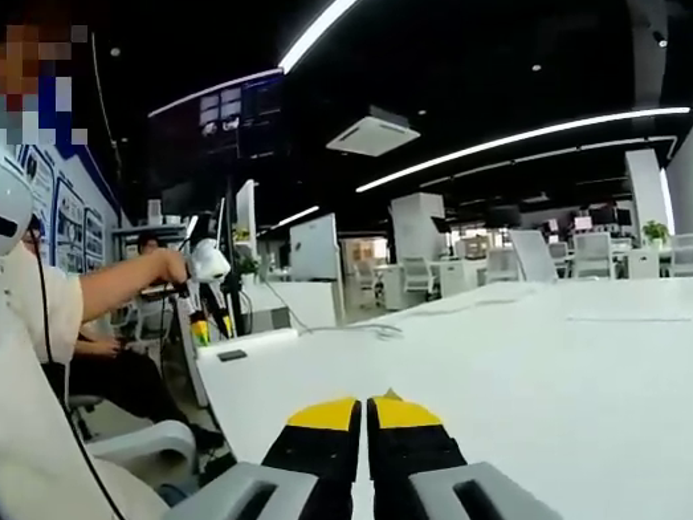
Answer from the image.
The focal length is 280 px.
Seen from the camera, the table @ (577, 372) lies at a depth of 8.7 in.
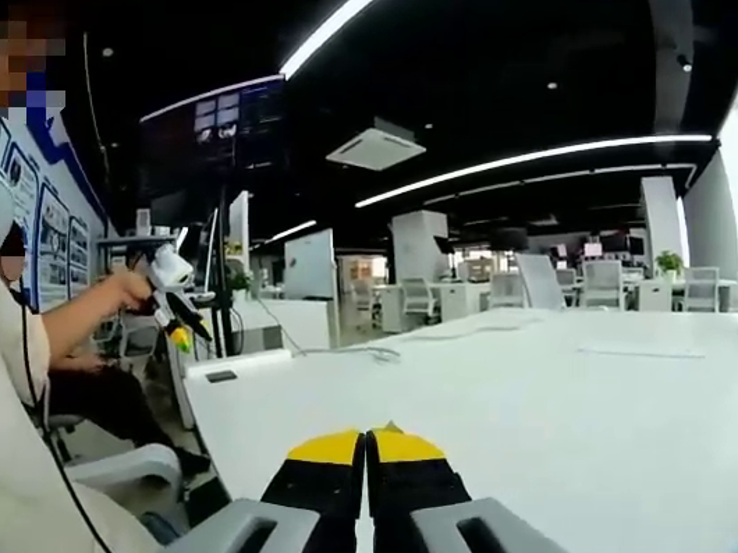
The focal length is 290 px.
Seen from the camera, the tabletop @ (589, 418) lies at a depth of 8.4 in.
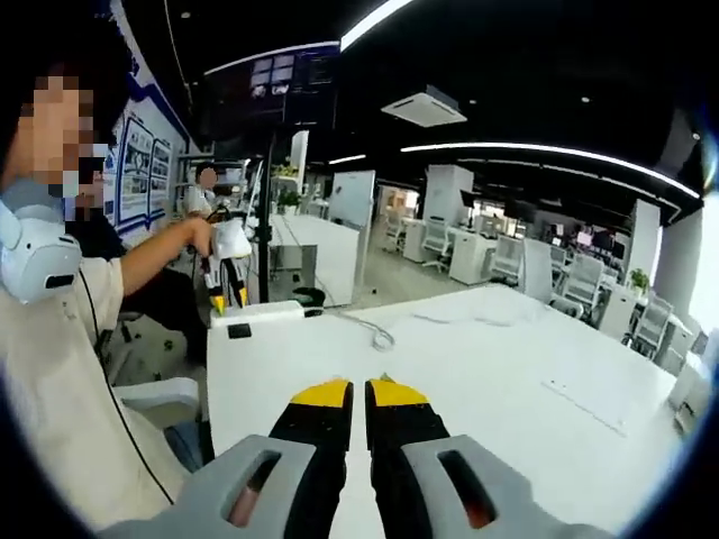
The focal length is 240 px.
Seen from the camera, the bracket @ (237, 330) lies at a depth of 17.3 in.
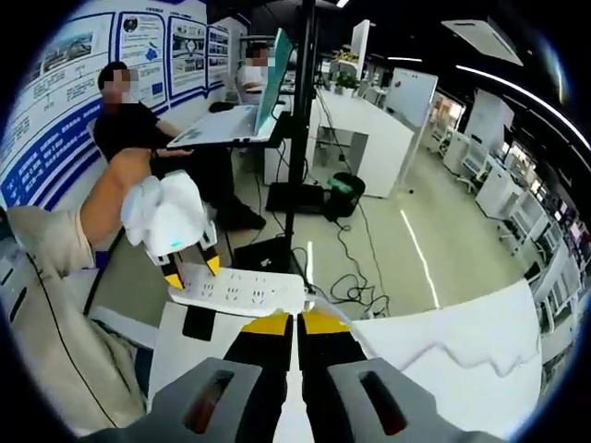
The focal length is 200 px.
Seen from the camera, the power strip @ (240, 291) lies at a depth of 11.2 in.
